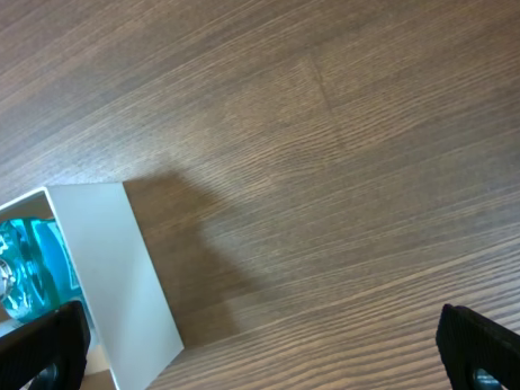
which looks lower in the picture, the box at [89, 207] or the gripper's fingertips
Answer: the gripper's fingertips
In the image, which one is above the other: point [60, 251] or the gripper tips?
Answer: point [60, 251]
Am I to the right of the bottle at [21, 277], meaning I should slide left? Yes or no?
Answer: yes
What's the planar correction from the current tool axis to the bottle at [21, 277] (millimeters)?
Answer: 176 left / 92 down
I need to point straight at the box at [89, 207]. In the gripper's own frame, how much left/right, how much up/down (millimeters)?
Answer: 162 left / 80 down
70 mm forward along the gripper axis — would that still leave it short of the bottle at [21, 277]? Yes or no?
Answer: yes
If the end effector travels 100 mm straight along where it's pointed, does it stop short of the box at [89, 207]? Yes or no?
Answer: yes
